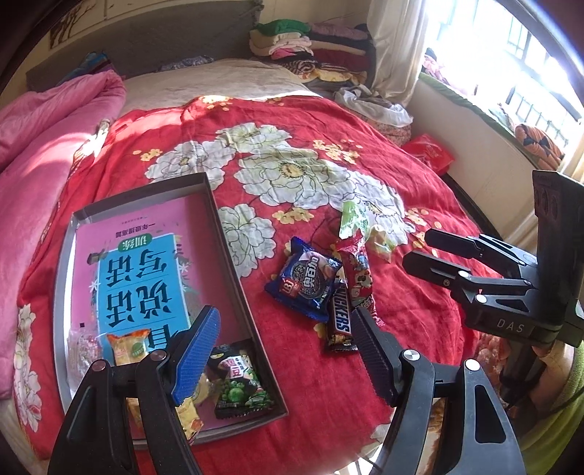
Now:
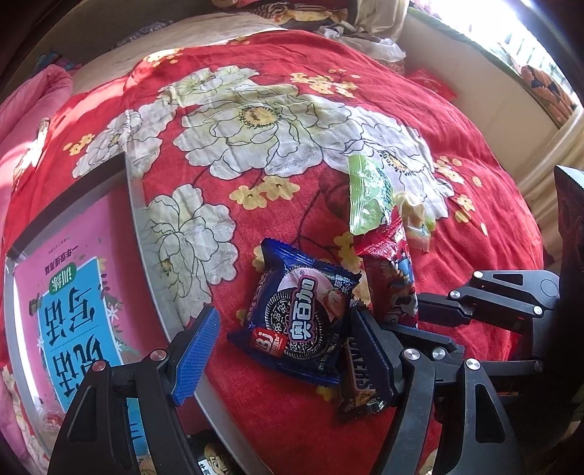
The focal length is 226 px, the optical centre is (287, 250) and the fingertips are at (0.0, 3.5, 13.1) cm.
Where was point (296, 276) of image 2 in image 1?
[309, 255]
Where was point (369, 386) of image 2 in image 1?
[345, 329]
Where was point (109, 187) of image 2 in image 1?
[187, 192]
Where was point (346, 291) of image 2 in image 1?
[335, 266]
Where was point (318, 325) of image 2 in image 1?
[318, 280]
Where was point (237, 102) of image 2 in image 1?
[276, 157]
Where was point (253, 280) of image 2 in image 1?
[283, 259]
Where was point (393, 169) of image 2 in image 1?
[371, 212]
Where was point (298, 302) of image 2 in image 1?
[309, 267]
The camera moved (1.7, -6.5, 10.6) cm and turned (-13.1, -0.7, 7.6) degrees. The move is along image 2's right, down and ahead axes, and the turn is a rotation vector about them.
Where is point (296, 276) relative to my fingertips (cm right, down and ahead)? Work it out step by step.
Same point in image 1: (309, 255)
Lens distortion: small
With the camera's turn undone = (309, 255) rotated by (13.1, 0.7, -7.6) degrees = (309, 200)
Disparity in y = 200 - 276 = -76 px
Pixels from centre = 200 - 250 = -50 px
Depth = (focal length * move down - pixels from centre * move ahead) / disparity = (226 * (-6.5) - (-50) * 10.6) / (-76) = (-1469 - (-530)) / (-76) = -939 / (-76) = 12.4 cm
Right of the camera = (x - centre x) * depth / focal length = (296 - 287) * 12.4 / 226 = 0.5 cm
Down from the camera = (y - centre y) * depth / focal length = (276 - 250) * 12.4 / 226 = 1.4 cm
Offset = (right, down, depth) - fingertips = (0.5, 1.4, 12.4) - (0.0, 3.5, 13.1) = (0.5, -2.1, -0.7) cm
Between the fingers? no
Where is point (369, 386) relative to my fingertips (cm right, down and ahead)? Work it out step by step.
Same point in image 1: (345, 329)
Lens distortion: too large to triangulate
Estimated depth ~ 11.4 cm
Right of the camera ~ 5.0 cm
Down from the camera ~ 8.3 cm
Offset = (right, down, depth) - fingertips = (5.0, 8.3, 11.4) - (0.0, 3.5, 13.1) = (5.0, 4.8, -1.7) cm
Between the fingers? no
